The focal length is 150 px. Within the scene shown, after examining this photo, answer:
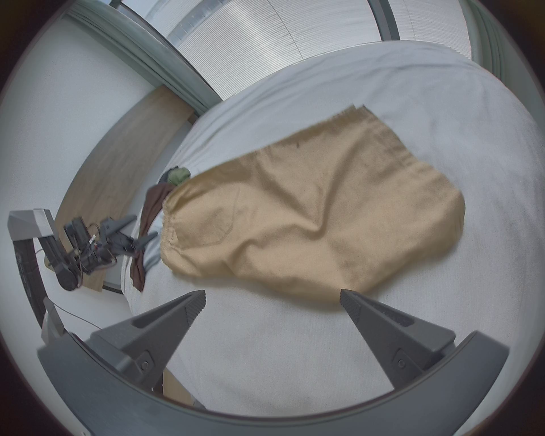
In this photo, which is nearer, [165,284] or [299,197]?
[299,197]

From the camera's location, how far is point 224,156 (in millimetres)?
389

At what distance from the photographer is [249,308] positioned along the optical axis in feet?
0.559

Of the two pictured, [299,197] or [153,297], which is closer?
[299,197]

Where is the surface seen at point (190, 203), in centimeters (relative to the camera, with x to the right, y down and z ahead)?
(-17.7, -3.2, 29.5)

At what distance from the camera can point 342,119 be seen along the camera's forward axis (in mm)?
201

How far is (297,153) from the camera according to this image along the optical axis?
9.02 inches

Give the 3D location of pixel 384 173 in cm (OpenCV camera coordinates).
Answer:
(13.8, -5.4, 14.9)

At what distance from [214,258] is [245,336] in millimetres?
109

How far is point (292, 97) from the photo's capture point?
1.174ft

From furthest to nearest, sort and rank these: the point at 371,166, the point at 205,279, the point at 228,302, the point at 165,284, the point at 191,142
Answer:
the point at 191,142 → the point at 165,284 → the point at 205,279 → the point at 228,302 → the point at 371,166

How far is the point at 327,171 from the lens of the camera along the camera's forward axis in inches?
7.52

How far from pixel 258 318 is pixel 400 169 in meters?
0.253

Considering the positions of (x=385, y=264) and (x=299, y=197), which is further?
(x=299, y=197)

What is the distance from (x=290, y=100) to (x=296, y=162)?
28.8cm

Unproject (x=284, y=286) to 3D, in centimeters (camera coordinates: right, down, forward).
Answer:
(1.3, 7.2, 14.8)

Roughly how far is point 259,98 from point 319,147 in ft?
1.604

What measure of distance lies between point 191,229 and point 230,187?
0.336ft

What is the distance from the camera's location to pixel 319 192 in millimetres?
186

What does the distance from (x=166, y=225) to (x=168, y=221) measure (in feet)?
0.036

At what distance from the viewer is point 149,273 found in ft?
1.198

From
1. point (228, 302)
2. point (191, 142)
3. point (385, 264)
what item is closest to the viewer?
point (385, 264)

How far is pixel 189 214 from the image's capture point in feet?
0.817
